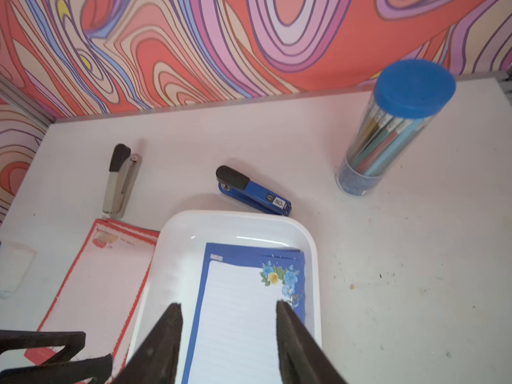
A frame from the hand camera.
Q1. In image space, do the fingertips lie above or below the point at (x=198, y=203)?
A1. below

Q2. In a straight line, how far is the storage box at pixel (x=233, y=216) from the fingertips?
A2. 26.2 centimetres

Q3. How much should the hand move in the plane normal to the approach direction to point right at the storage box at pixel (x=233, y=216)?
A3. right 0.2 centimetres; down 10.6 centimetres

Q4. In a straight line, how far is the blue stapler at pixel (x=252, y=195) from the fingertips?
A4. 30.2 centimetres

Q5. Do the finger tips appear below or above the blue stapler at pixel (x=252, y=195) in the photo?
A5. below

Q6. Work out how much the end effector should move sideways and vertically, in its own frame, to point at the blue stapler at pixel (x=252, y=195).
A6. right 3.7 centimetres; down 9.2 centimetres

